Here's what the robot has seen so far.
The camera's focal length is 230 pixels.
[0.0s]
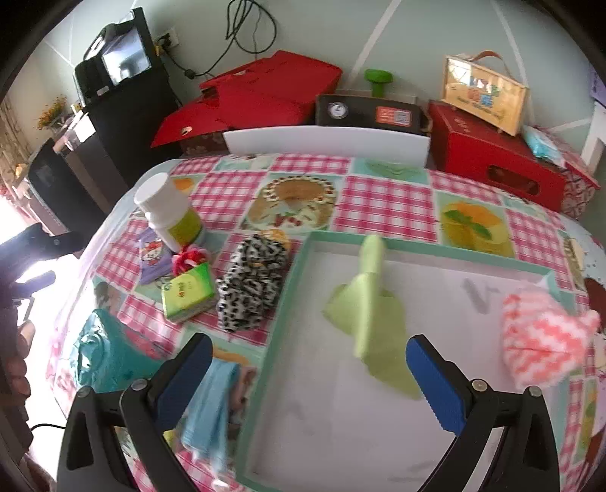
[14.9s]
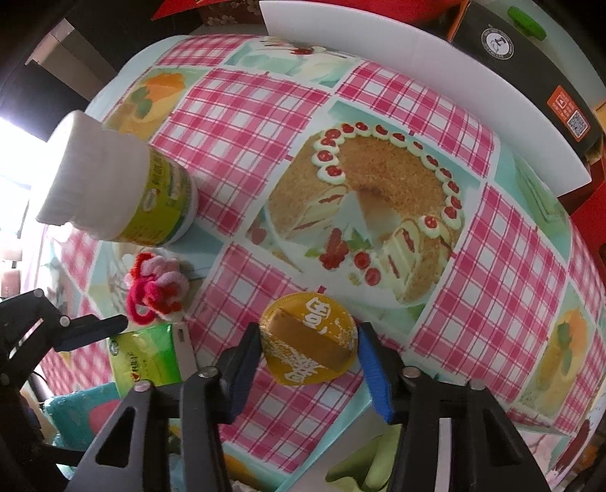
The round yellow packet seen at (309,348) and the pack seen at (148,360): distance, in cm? 9.5
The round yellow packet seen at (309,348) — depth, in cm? 10.7
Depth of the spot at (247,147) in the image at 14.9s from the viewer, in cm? 13.6
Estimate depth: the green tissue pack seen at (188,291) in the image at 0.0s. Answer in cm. 21.2
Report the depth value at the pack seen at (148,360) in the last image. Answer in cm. 10.4
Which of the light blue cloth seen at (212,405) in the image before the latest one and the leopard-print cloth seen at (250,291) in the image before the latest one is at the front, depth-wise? light blue cloth
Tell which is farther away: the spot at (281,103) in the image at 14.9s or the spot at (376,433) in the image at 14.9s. spot at (281,103) in the image at 14.9s
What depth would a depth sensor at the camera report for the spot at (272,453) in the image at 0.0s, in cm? 13.8
